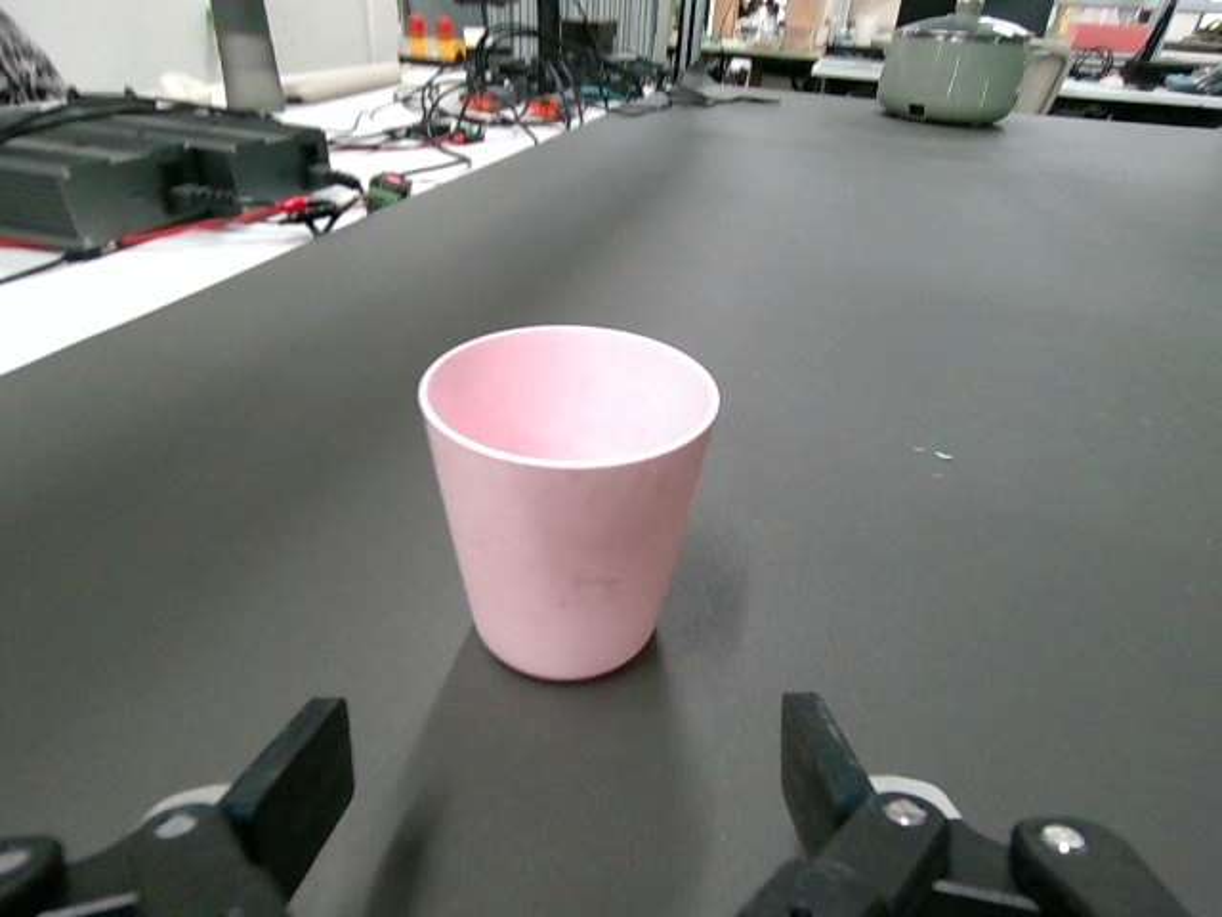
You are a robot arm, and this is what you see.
### What's the minimum gripper opening that fits around the pink cup near (569, 430), in m? Tell me briefly.
Measured across, the pink cup near (569, 430) comes to 0.064 meters.

### how long is the thing, the pink cup near (569, 430)
Report lengths in m. Tell me briefly.
Taking its longest dimension, the pink cup near (569, 430) measures about 0.099 meters.

### For this image, determine the depth of the pink cup near (569, 430). Report lengths in m. Tell me briefly.
The depth of the pink cup near (569, 430) is 0.230 meters.

